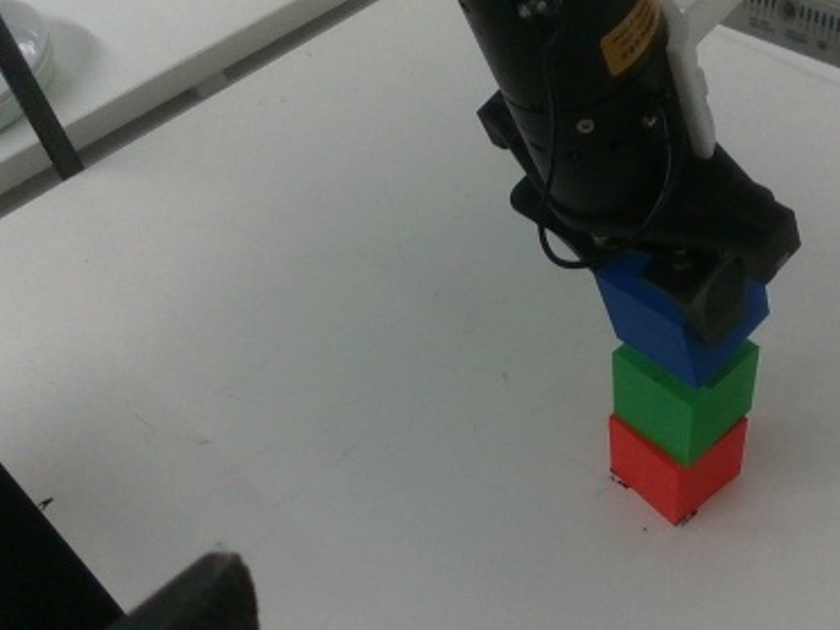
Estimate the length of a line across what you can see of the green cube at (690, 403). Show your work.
Real size ≈ 6.4 cm
Edges: (615, 406), (750, 401)
Apparent size = √((750 - 615)² + (406 - 401)²) = 135 px
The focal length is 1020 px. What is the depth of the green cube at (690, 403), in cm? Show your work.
Distance = focal length · real size / apparent size = 1020 · 6.4 / 135 = 48.4 cm
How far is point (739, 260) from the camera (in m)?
0.374
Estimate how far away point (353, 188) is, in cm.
71.4
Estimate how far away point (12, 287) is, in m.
0.686
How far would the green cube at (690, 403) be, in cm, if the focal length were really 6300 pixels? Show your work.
Distance = focal length · real size / apparent size = 6300 · 6.4 / 135 = 298.7 cm
